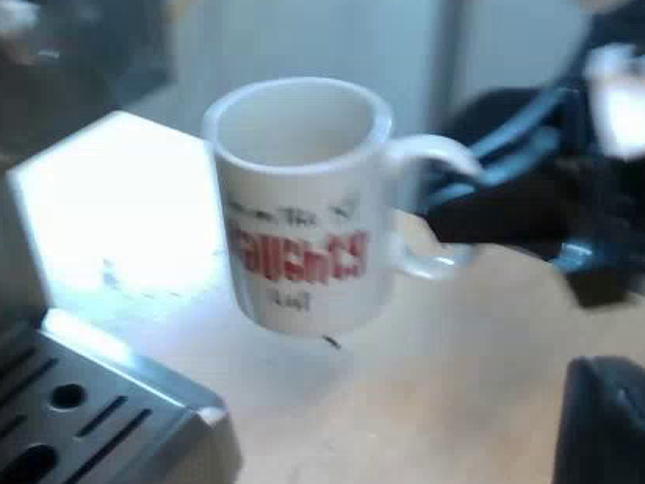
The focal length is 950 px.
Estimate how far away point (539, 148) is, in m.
0.386
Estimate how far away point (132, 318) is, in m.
0.607
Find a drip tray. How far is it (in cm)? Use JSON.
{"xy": [96, 415], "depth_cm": 45.5}
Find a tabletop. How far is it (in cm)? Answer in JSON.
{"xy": [462, 425], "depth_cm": 53.3}
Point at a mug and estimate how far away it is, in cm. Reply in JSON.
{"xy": [299, 205], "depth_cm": 38.7}
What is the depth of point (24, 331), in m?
0.507
